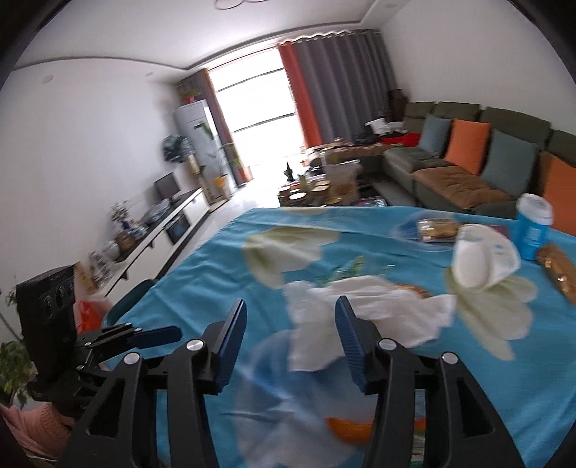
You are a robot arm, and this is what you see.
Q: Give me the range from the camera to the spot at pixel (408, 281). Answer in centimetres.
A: That's 22 centimetres.
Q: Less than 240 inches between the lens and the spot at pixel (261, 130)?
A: Yes
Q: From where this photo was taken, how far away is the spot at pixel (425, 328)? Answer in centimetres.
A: Roughly 14 centimetres.
